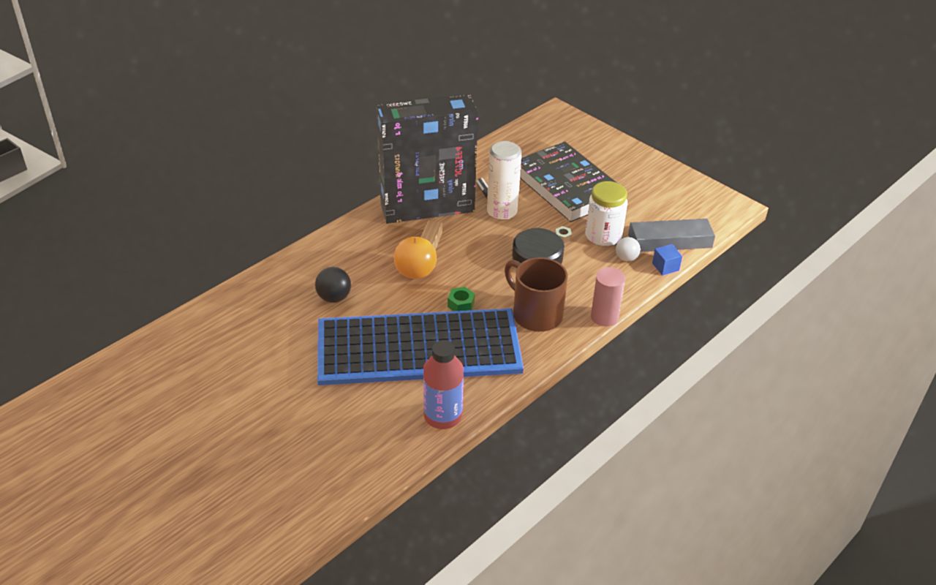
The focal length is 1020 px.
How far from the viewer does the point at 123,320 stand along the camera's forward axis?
2.459 metres

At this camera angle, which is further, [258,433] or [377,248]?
[377,248]

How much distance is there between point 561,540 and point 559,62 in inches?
109.87

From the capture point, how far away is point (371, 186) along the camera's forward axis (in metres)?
2.873

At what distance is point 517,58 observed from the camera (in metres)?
3.412

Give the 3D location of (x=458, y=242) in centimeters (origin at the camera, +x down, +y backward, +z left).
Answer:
(-8.5, -173.8, 1.7)

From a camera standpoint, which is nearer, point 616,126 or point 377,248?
point 377,248

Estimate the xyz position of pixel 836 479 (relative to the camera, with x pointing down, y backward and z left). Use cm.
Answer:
(28.5, -156.4, -56.3)

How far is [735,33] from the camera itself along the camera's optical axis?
3573 mm

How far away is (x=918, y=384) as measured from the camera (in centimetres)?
167.6

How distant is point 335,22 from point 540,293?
231.8 centimetres

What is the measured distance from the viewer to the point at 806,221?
279.9 cm

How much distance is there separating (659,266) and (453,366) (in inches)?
18.84

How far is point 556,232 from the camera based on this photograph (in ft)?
5.716

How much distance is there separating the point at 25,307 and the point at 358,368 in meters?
1.351

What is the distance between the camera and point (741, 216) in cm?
180.8

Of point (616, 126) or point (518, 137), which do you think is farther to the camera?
point (616, 126)
